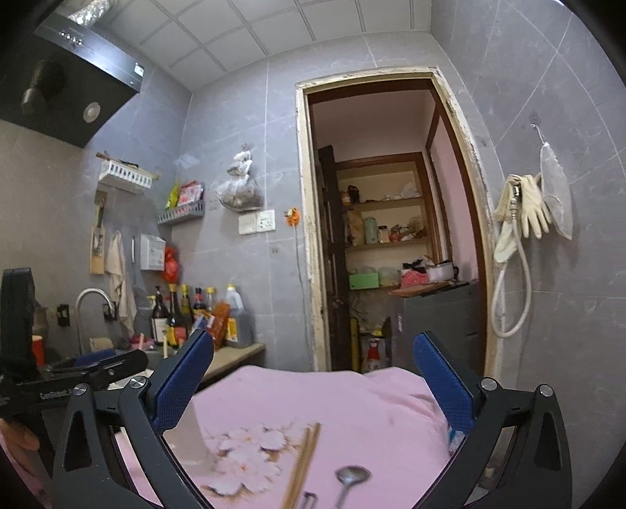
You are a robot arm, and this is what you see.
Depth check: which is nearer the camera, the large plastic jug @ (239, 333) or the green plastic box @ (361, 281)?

The large plastic jug.

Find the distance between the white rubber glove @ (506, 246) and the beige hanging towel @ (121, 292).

1.445 metres.

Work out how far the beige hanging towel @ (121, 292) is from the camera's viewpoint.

0.756 metres.

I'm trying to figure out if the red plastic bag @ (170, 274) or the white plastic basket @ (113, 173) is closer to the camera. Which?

The white plastic basket.

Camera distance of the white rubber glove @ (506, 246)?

0.608 metres.

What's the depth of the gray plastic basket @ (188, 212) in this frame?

0.984 metres.

